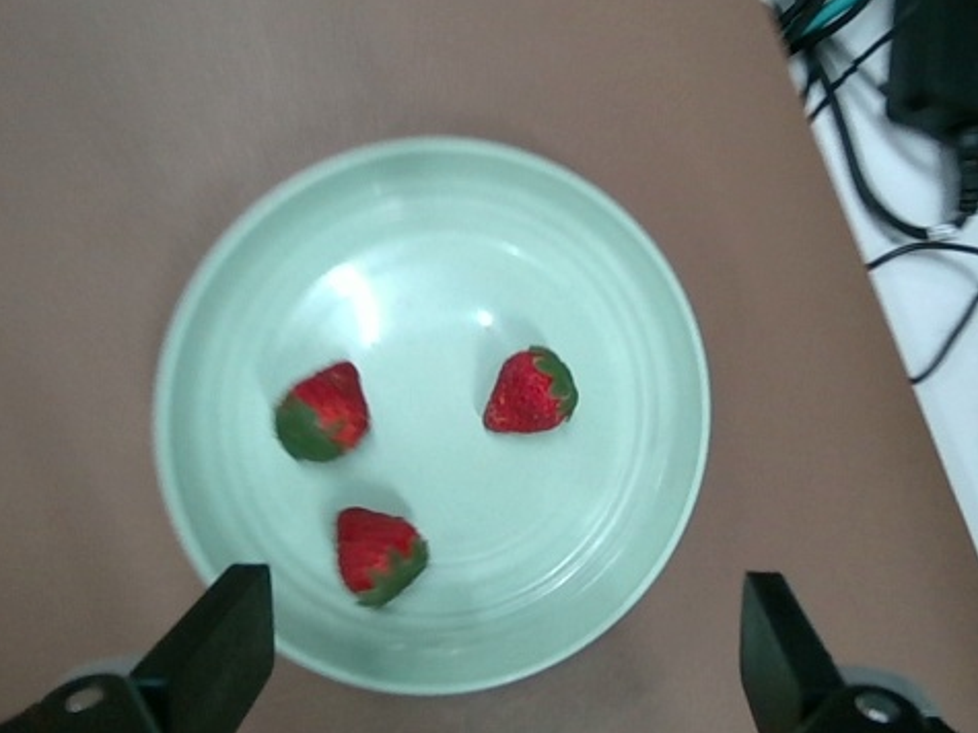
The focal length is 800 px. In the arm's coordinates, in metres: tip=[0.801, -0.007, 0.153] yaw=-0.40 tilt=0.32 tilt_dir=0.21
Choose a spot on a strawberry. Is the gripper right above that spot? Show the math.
Strawberry: pixel (536, 396)
Spot straight below the gripper: (433, 510)
Error right in the picture ≈ 0.034 m
Error up in the picture ≈ 0.044 m
Picture right, in the arm's axes = (cos(yaw), sin(yaw)) = (cos(-0.40), sin(-0.40)) = (0.921, -0.389)
Picture up, in the arm's axes = (-sin(yaw), cos(yaw)) = (0.389, 0.921)
Move = error right × picture right + error up × picture up = 0.034 × (0.921, -0.389) + 0.044 × (0.389, 0.921) = (0.048, 0.027) m
Goal = tip + move = (0.801, -0.007) + (0.048, 0.027) = (0.849, 0.020) m
Distance to move = √(0.048² + 0.027²) = 0.055 m
Lined up (within 0.02 m)? 0.055 ≥ 0.02, so no
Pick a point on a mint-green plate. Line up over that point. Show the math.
Mint-green plate: pixel (421, 258)
Spot straight below the gripper: (433, 510)
Error right in the picture ≈ -0.005 m
Error up in the picture ≈ 0.098 m
Picture right, in the arm's axes = (cos(yaw), sin(yaw)) = (cos(-0.40), sin(-0.40)) = (0.921, -0.389)
Picture up, in the arm's axes = (-sin(yaw), cos(yaw)) = (0.389, 0.921)
Move = error right × picture right + error up × picture up = -0.005 × (0.921, -0.389) + 0.098 × (0.389, 0.921) = (0.034, 0.092) m
Goal = tip + move = (0.801, -0.007) + (0.034, 0.092) = (0.835, 0.085) m
Distance to move = √(0.034² + 0.092²) = 0.098 m
Lined up already (within 0.02 m)? 0.098 ≥ 0.02, so no
